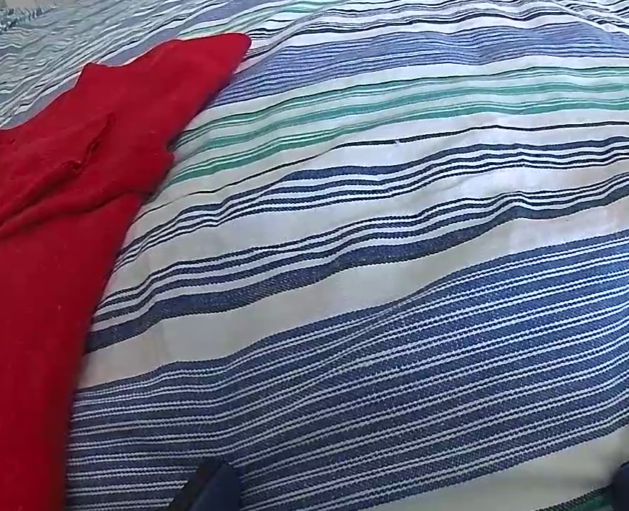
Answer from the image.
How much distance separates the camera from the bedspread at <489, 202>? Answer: Roughly 12.5 centimetres.
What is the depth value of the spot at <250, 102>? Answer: Roughly 21.6 centimetres.
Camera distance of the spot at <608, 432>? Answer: Roughly 7.6 centimetres.
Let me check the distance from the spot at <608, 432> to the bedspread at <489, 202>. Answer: Roughly 7.5 centimetres.
